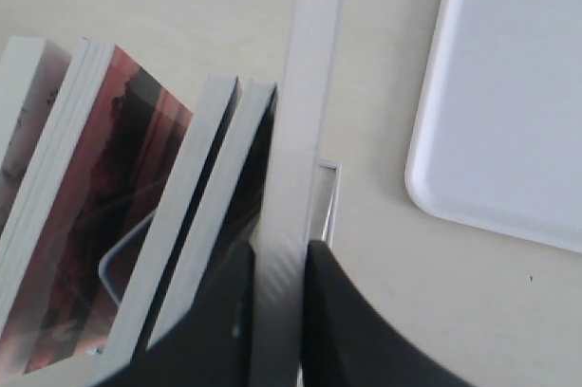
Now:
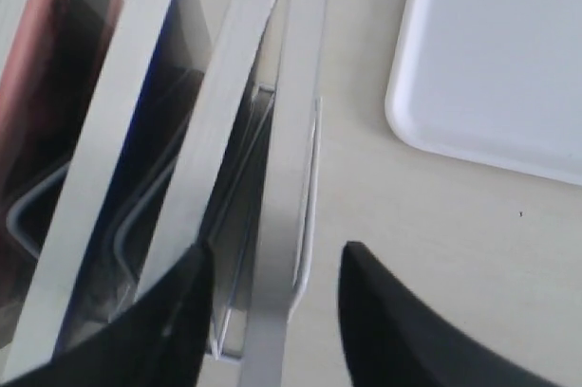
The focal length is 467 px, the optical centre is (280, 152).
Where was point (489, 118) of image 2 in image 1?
[498, 191]
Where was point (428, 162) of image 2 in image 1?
[444, 229]
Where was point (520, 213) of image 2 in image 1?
[530, 280]
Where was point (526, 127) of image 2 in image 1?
[533, 200]
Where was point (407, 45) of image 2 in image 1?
[424, 125]
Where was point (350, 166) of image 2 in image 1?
[373, 230]
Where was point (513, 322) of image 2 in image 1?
[525, 382]
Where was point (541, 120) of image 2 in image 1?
[547, 195]
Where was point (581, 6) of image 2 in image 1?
[580, 94]
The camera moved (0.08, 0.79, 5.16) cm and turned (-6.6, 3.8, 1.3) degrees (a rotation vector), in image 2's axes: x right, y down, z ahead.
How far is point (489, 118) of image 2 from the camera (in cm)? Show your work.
In image 1: (498, 191)
Lens distortion: small
With the camera's turn undone = (498, 191) rotated by (6.6, -3.8, -1.3) degrees = (461, 132)
Shift in x = 461 - 489 = -28 px
Pixels from centre = 461 - 280 = 181 px
Depth = (focal length * move right - pixels from centre * move ahead) / shift = (467 * 0.08 - 181 * 5.16) / (-28) = (37.36 - 933.96) / (-28) = -896.6 / (-28) = 32.0 cm
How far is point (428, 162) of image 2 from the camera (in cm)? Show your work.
In image 1: (444, 229)
Lens distortion: small
With the camera's turn undone = (444, 229) rotated by (6.6, -3.8, -1.3) degrees = (409, 170)
Shift in x = 409 - 428 = -19 px
Pixels from centre = 409 - 280 = 129 px
Depth = (focal length * move right - pixels from centre * move ahead) / shift = (467 * 0.08 - 129 * 5.16) / (-19) = (37.36 - 665.64) / (-19) = -628.28 / (-19) = 33.1 cm
